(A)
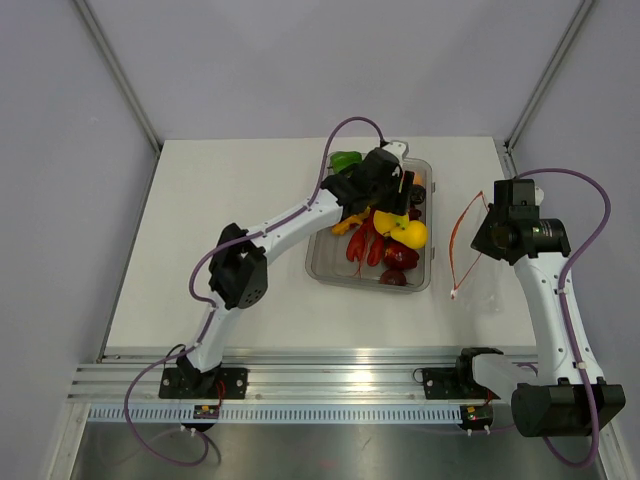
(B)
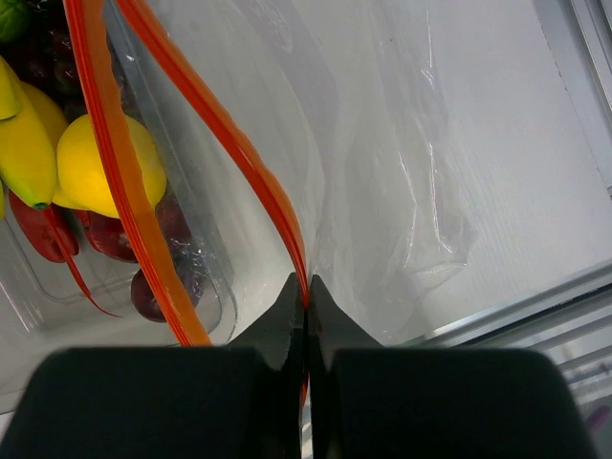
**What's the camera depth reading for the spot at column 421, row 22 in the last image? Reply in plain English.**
Depth: 306 mm.

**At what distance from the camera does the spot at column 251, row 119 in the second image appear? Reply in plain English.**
337 mm, roughly.

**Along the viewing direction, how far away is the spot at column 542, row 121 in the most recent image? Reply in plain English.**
That's 314 mm.

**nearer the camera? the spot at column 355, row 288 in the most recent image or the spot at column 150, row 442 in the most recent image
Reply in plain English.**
The spot at column 150, row 442 in the most recent image.

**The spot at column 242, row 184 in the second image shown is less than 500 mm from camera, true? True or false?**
true

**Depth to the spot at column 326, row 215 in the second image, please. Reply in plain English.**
Estimated at 350 mm.

